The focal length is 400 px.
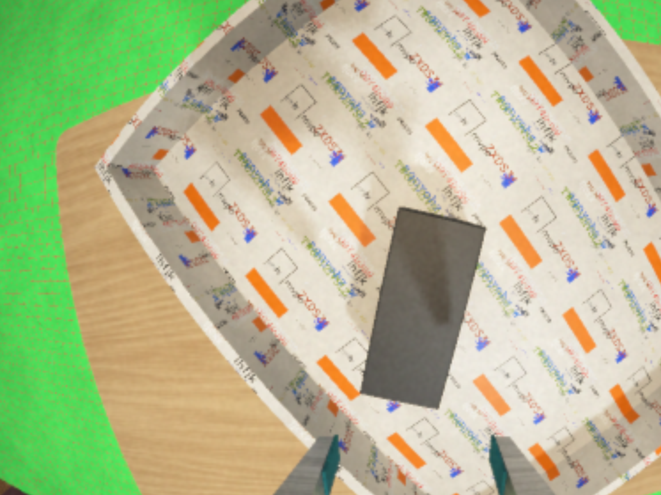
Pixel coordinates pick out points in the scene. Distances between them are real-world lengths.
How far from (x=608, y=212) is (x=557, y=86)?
0.230 ft

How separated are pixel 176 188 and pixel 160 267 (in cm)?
5.7

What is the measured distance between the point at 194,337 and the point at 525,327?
0.612ft

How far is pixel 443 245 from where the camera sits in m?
0.14

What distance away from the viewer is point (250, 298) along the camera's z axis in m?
0.21

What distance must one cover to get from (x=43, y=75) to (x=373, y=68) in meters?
0.26

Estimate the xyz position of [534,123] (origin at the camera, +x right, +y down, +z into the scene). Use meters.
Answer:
(0.096, -0.064, 0.169)

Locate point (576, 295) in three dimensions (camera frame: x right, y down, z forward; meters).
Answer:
(0.124, 0.023, 0.172)

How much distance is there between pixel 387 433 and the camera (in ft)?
0.66

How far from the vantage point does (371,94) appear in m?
0.18

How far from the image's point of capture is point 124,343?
0.778 ft

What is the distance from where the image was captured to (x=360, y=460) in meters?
0.18

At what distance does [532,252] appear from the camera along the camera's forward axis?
176 millimetres

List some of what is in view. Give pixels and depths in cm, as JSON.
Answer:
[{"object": "tray", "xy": [466, 126], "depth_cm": 17.7}, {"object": "box", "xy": [420, 307], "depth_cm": 14.0}]

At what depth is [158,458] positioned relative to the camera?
245 millimetres
